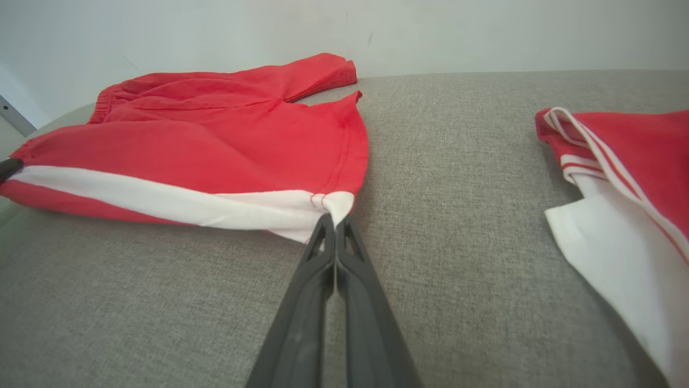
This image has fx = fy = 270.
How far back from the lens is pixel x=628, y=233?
9.4 centimeters
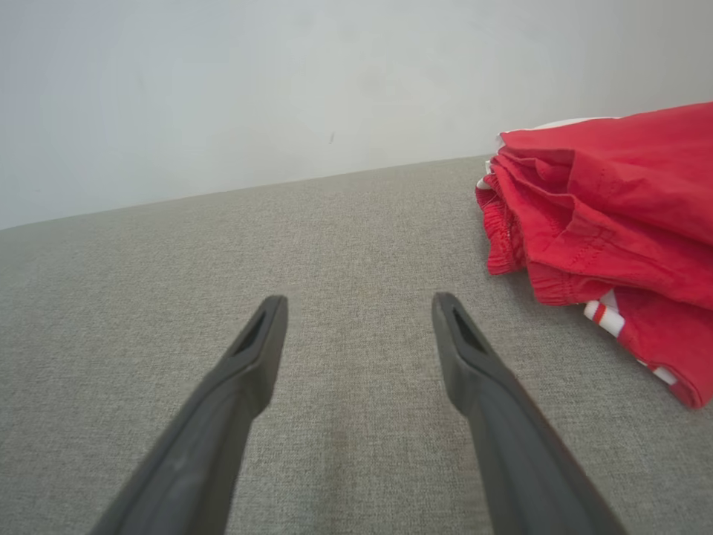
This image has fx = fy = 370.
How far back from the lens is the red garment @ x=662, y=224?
14.2 centimeters
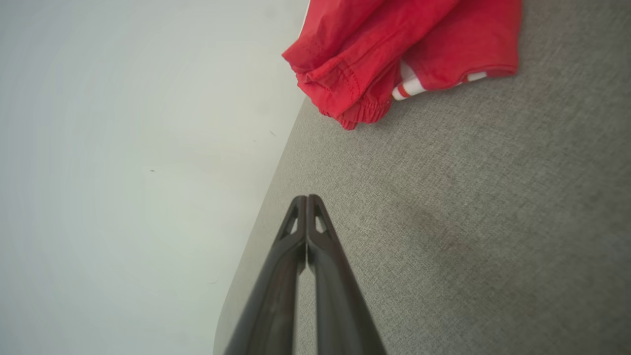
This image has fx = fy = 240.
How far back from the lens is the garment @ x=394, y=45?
15.0 centimeters
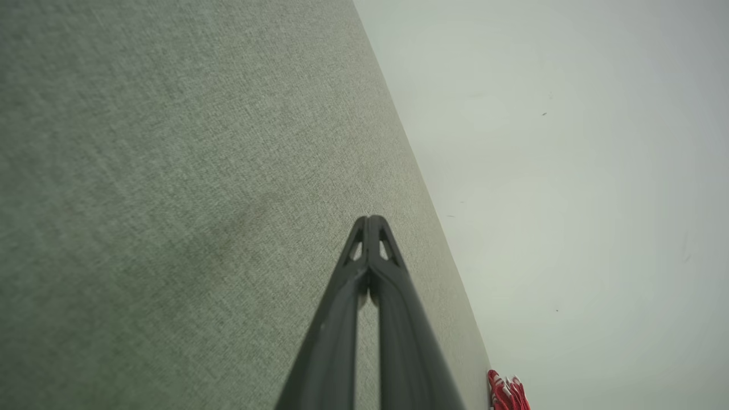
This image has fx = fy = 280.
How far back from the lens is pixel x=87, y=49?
8.7 centimeters
